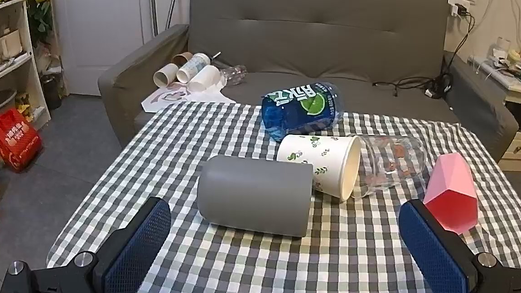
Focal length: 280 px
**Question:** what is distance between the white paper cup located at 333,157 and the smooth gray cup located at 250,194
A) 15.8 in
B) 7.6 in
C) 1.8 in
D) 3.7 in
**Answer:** D

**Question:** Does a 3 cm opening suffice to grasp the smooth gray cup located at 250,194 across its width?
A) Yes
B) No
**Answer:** B

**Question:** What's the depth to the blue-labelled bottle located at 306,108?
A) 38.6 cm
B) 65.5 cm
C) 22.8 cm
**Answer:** A

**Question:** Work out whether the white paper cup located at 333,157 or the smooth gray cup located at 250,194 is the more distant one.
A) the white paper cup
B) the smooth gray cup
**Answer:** A

